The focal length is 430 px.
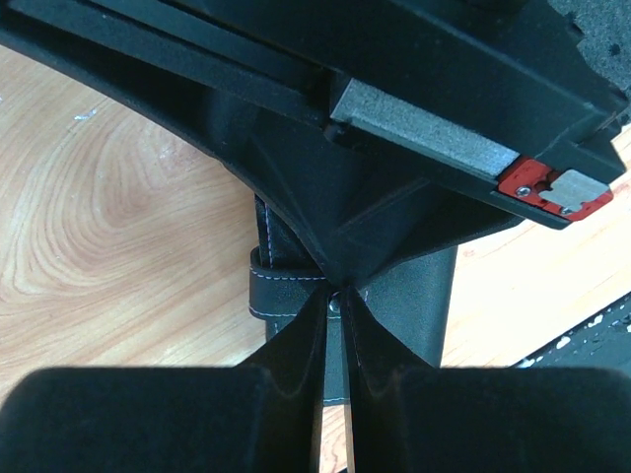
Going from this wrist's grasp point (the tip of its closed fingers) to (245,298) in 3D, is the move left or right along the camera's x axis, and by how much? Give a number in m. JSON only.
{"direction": "left", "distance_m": 0.035}

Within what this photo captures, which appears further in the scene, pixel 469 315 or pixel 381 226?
pixel 469 315

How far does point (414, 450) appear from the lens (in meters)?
0.031

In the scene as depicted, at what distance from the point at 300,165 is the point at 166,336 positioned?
10.6 centimetres

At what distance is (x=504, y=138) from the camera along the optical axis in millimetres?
57

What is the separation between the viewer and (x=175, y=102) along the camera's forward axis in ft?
0.252

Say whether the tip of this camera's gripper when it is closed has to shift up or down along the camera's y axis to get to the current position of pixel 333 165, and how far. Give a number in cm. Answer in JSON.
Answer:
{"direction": "up", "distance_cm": 3.7}

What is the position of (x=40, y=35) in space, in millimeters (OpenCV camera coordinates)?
(-40, -29, 64)

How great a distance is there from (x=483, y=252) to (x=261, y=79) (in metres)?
0.146

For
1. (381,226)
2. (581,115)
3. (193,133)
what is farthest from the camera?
(381,226)

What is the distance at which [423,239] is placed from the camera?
0.118m

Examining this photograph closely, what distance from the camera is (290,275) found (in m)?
0.147

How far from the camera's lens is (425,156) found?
2.46 inches

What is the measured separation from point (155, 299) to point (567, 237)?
177mm

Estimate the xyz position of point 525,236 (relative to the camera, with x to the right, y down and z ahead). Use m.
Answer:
(0.092, 0.000, 0.181)

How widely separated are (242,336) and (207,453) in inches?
5.97

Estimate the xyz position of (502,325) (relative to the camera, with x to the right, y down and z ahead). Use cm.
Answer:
(9.0, 4.3, 19.9)

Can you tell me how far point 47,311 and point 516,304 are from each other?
0.644ft

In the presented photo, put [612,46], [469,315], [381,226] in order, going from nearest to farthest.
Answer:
[381,226] → [612,46] → [469,315]

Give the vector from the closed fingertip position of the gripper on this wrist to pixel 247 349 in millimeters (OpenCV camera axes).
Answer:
(-36, 28, 32)

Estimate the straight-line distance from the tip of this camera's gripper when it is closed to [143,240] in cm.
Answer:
7.2

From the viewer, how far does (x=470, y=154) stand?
62 millimetres

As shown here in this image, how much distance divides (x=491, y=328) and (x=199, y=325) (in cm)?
13.3

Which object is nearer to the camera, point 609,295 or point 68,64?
point 68,64

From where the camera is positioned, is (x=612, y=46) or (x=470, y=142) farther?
(x=612, y=46)

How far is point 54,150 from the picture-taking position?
0.140 meters

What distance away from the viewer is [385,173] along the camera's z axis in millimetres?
101
